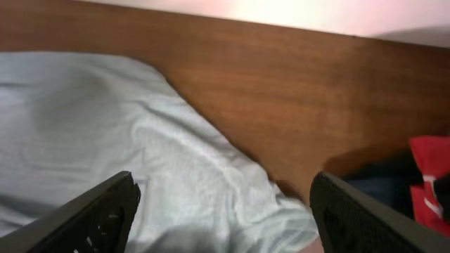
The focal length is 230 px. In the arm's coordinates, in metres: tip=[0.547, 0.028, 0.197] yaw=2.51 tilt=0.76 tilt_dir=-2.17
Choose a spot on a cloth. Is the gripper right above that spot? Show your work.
Cloth: at (97, 120)
Where the gripper would land: (228, 206)
Gap right in the picture ≈ -0.186 m
Gap up in the picture ≈ 0.113 m
Picture right, in the arm's axes = (cos(yaw), sin(yaw)) = (cos(2.51), sin(2.51)) = (-0.807, 0.590)
Picture up, in the arm's axes = (-sin(yaw), cos(yaw)) = (-0.590, -0.807)
Move = gap right × picture right + gap up × picture up = -0.186 × (-0.807, 0.590) + 0.113 × (-0.590, -0.807) = (0.083, -0.201) m
New position = tip + move = (0.547, 0.028) + (0.083, -0.201) = (0.630, -0.173) m
Distance to move = √(0.083² + (-0.201)²) = 0.217 m
Lined up (within 0.02 m)? 0.217 ≥ 0.02, so no
